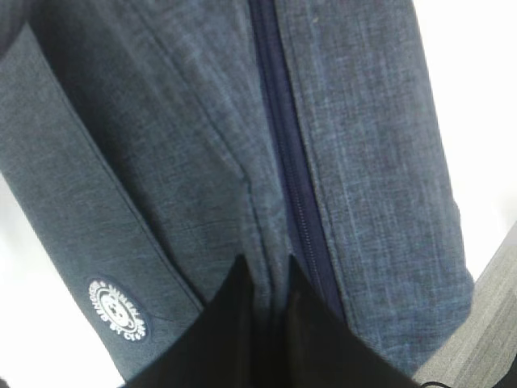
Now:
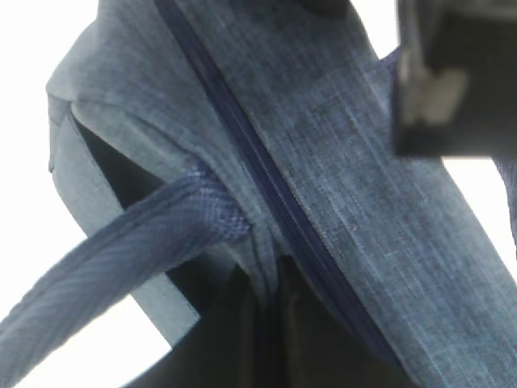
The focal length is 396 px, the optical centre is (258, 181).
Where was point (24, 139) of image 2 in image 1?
out of view
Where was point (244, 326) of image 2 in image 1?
on the gripper
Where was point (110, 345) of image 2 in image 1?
out of view
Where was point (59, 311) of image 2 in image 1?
out of view
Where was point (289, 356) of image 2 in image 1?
on the gripper
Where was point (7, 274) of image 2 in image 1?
out of view
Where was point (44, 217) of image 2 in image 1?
out of view
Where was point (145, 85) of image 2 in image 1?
out of view
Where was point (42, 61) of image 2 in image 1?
out of view
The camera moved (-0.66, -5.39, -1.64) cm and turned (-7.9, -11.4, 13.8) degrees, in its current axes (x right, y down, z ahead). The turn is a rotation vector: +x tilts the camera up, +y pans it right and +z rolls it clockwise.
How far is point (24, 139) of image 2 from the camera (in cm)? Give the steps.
Same point in image 1: out of view, so can't triangulate
Depth ≈ 25.2 cm
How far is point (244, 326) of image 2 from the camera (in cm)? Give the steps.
Same point in image 1: it moves with the camera, so can't triangulate
Depth ≈ 8.1 cm
